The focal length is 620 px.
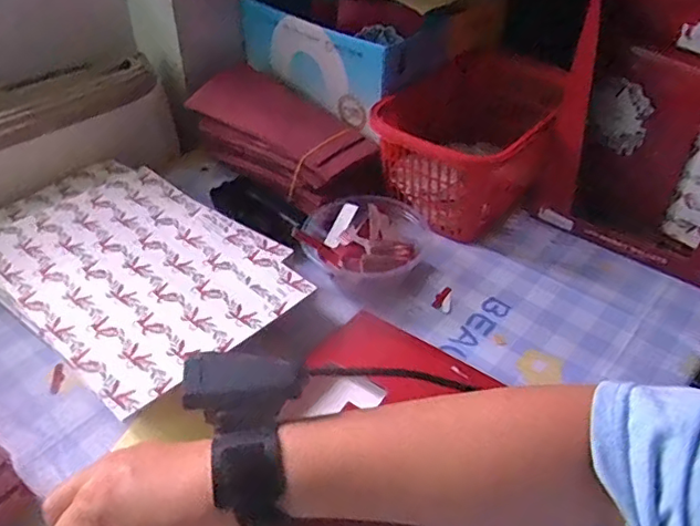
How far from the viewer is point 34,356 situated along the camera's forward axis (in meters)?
0.511

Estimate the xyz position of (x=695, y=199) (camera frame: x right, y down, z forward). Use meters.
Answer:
(0.318, -0.058, 0.559)

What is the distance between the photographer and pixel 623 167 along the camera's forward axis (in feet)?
1.925

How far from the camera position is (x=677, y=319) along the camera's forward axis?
544 mm

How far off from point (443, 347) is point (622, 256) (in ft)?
0.726

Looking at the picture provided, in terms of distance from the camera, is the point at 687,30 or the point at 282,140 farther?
the point at 282,140

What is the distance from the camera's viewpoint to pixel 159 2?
66.3 centimetres

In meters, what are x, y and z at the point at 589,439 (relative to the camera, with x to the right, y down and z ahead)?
(0.122, 0.090, 0.316)

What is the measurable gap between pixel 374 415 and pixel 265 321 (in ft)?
0.533

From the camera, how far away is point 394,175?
2.029ft

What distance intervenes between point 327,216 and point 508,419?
338mm

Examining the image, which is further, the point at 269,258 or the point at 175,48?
the point at 175,48

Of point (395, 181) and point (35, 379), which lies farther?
point (395, 181)

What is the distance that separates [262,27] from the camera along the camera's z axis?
0.691m

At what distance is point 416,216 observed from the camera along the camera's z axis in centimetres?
60.8

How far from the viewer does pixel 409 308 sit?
0.544 metres

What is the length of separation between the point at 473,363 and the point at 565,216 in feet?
0.694

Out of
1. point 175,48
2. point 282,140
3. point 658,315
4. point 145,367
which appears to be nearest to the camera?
point 145,367

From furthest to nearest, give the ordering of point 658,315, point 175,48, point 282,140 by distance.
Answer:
point 175,48 > point 282,140 > point 658,315

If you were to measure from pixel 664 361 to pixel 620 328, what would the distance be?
0.142 ft

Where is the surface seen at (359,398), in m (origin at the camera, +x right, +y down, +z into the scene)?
(0.008, 0.102, 0.470)

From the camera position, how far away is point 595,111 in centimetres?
57.5

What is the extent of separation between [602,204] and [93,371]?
479 millimetres
